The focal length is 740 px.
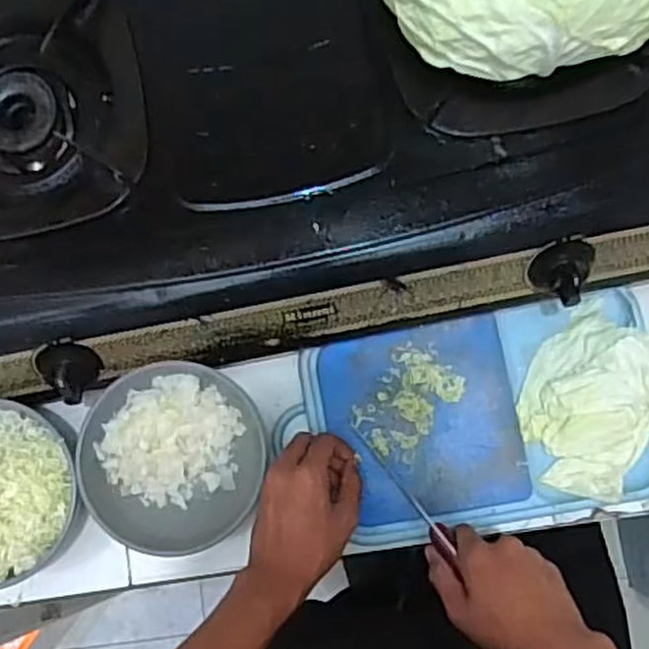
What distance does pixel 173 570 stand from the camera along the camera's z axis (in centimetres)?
68.8

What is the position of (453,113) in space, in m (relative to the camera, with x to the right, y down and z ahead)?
(0.102, -0.166, 0.612)

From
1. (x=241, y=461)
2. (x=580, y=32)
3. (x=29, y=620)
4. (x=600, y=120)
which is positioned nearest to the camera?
(x=580, y=32)

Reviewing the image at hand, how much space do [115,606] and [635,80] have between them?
1.328m

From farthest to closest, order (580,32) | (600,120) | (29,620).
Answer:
(29,620)
(600,120)
(580,32)

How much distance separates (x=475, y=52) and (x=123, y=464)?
43.7 cm

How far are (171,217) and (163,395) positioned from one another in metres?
0.156

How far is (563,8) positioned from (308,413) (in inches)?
14.68

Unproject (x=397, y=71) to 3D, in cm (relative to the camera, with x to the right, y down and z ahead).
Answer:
(5.9, -20.4, 62.6)

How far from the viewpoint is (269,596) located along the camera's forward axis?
525mm

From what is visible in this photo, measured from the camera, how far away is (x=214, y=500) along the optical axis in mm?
673

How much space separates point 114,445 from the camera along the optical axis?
650mm

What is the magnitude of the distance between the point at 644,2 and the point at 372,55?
20.7 centimetres

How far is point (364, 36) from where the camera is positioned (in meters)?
0.637

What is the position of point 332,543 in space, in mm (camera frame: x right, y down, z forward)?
(6, 172, 572)

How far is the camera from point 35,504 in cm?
63.0

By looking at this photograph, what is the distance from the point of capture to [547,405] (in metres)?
0.667

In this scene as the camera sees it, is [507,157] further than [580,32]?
Yes

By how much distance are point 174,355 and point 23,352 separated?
0.415 ft

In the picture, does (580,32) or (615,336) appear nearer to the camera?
(580,32)

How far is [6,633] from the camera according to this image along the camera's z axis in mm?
854

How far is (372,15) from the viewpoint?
635mm
